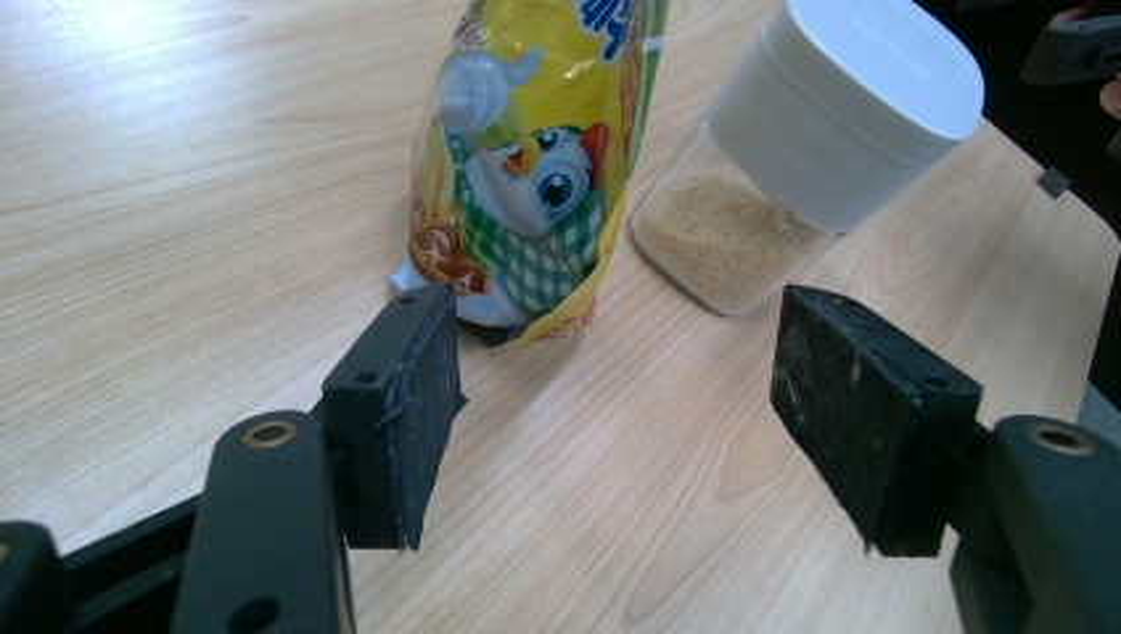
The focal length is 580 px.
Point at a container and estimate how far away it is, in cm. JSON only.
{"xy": [847, 104], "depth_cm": 17.6}
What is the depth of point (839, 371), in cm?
8.7
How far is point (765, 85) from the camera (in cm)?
18.6
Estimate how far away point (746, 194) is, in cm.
21.2
